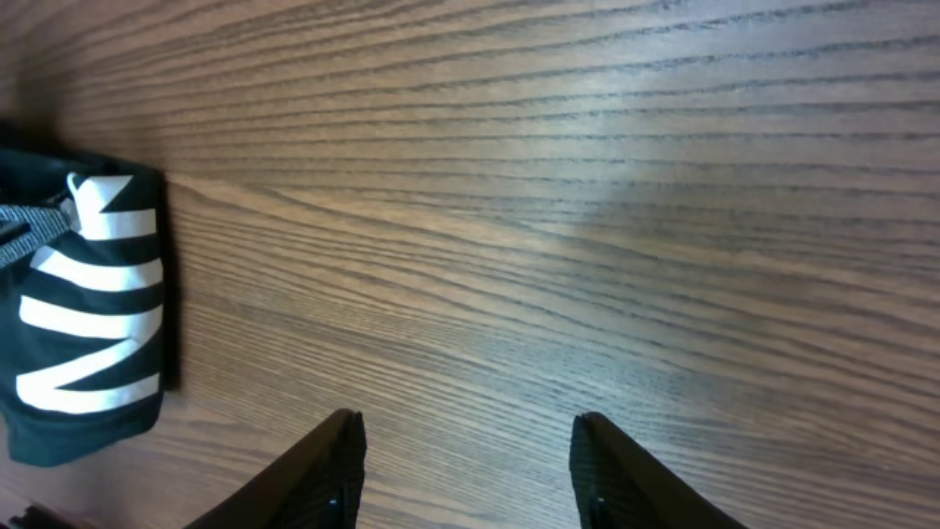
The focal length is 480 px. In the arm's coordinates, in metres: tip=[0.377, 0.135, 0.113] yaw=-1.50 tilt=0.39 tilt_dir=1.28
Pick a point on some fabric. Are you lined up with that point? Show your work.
Fabric: at (80, 266)
Where the gripper would land: (569, 267)
Error right in the picture ≈ -0.267 m
Error up in the picture ≈ -0.021 m
Picture right, in the arm's axes = (cos(yaw), sin(yaw)) = (cos(-1.50), sin(-1.50)) = (0.071, -0.997)
Picture up, in the arm's axes = (-sin(yaw), cos(yaw)) = (0.997, 0.071)
Move = error right × picture right + error up × picture up = -0.267 × (0.071, -0.997) + (-0.021) × (0.997, 0.071) = (-0.040, 0.265) m
Target = tip + move = (0.377, 0.135) + (-0.040, 0.265) = (0.337, 0.400) m
Length of the move = √((-0.040)² + 0.265²) = 0.268 m
Lined up (within 0.02 m)? 0.268 ≥ 0.02, so no
